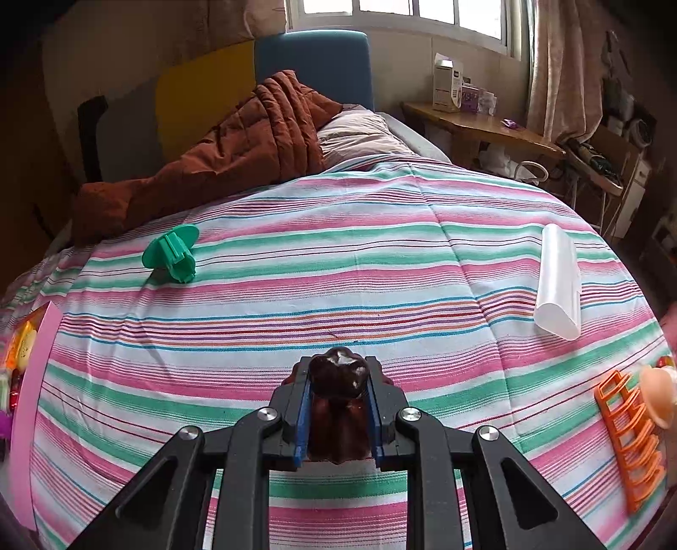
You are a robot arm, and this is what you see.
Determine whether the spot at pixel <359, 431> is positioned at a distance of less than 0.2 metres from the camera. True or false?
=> True
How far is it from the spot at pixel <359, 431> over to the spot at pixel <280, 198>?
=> About 29.1 centimetres
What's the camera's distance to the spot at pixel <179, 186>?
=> About 30.5 centimetres
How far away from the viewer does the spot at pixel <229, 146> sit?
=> About 34.5 centimetres
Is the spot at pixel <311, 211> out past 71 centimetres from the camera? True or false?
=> False
